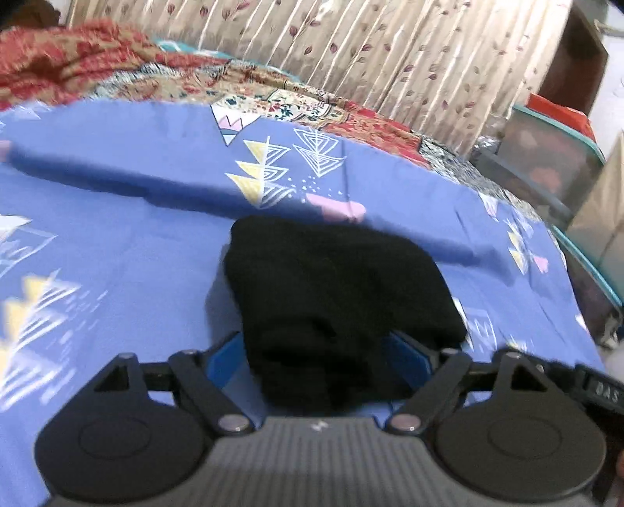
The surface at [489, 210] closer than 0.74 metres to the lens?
yes
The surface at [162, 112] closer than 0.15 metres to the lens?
no
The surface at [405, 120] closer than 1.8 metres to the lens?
yes
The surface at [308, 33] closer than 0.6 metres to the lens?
no
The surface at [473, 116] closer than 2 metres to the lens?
yes
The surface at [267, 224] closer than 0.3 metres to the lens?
yes
